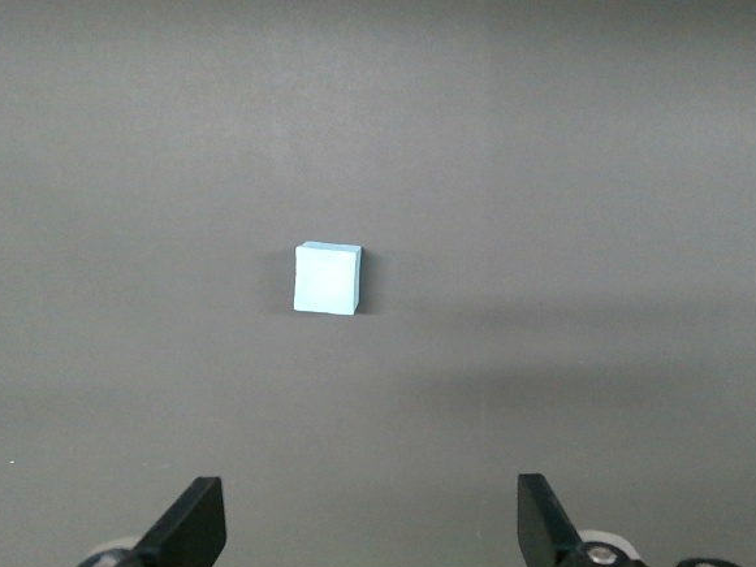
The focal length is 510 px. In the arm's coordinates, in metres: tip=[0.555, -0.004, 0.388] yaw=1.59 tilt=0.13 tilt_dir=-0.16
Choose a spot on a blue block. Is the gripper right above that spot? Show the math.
Blue block: at (327, 285)
Going straight down, the gripper lands at: (403, 296)
Gap right in the picture ≈ -0.071 m
Gap up in the picture ≈ 0.022 m
Picture right, in the arm's axes = (cos(yaw), sin(yaw)) = (cos(1.59), sin(1.59)) = (-0.019, 1.000)
Picture up, in the arm's axes = (-sin(yaw), cos(yaw)) = (-1.000, -0.019)
Move = gap right × picture right + gap up × picture up = -0.071 × (-0.019, 1.000) + 0.022 × (-1.000, -0.019) = (-0.021, -0.071) m
Goal = tip + move = (0.555, -0.004) + (-0.021, -0.071) = (0.534, -0.075) m
Length of the move = √((-0.021)² + (-0.071)²) = 0.074 m
Lined up (within 0.02 m)? 0.074 ≥ 0.02, so no
